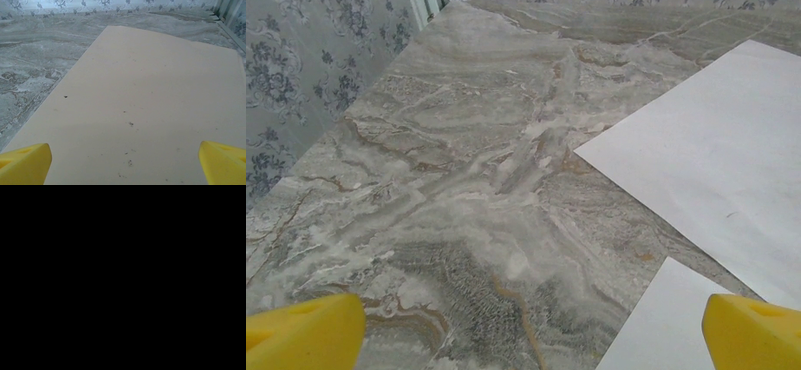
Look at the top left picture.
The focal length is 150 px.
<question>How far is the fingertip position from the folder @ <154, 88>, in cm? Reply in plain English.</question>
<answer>The distance from the fingertips to the folder @ <154, 88> is 11.9cm.</answer>
